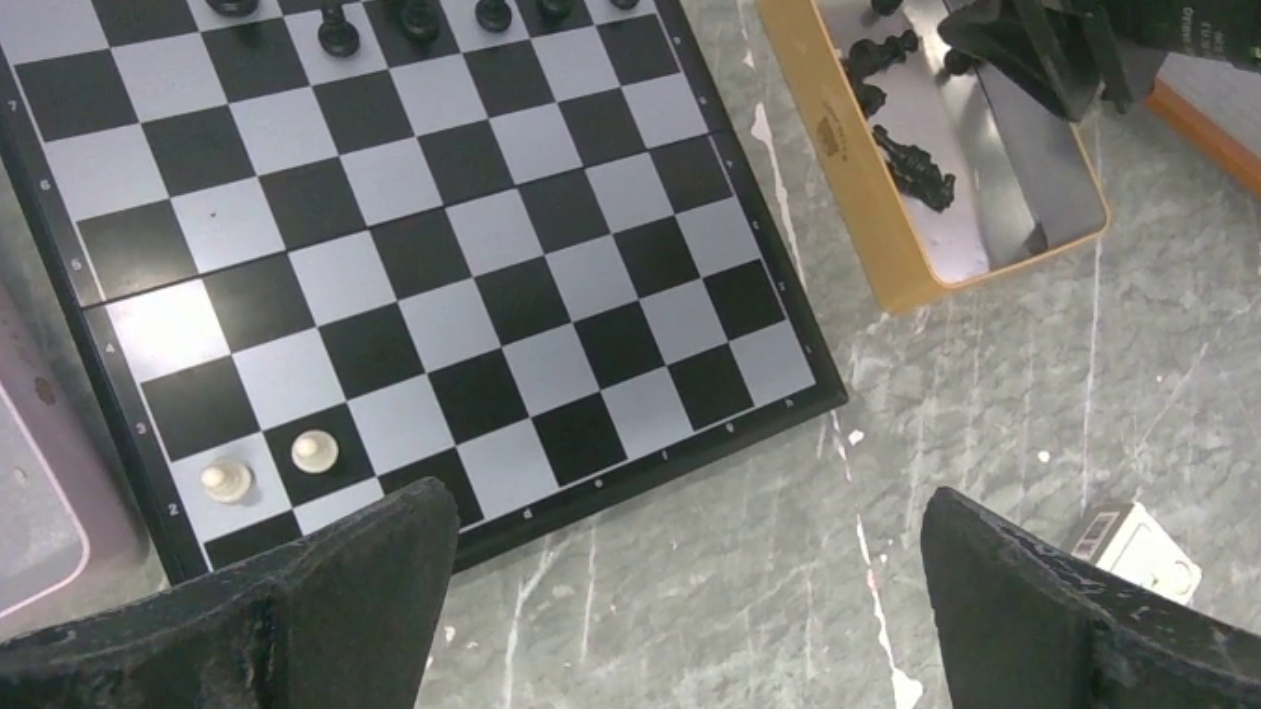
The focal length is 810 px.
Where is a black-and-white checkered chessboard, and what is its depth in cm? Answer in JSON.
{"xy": [410, 246], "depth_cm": 32.9}
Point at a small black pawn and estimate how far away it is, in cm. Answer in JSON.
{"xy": [339, 32], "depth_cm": 32.7}
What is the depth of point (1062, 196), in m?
0.455
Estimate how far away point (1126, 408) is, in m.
0.453
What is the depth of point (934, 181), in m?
0.419
